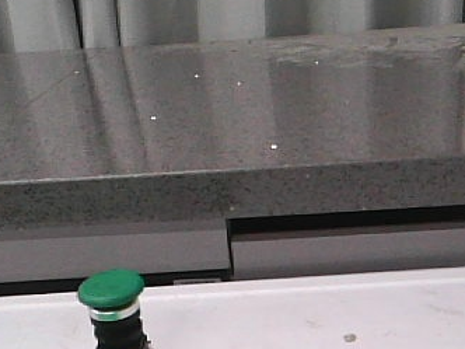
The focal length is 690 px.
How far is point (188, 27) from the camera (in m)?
1.107
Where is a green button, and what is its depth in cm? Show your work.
Position in the image: (115, 288)
Endpoints: (79, 289), (142, 289)
Span in the image = 142 - 79 = 63 px
Real span ~ 3.7 cm
Depth = focal length * real span / span in the image = 690 * 3.7 / 63 = 40.5 cm
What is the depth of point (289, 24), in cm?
109.1
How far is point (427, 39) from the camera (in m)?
0.967
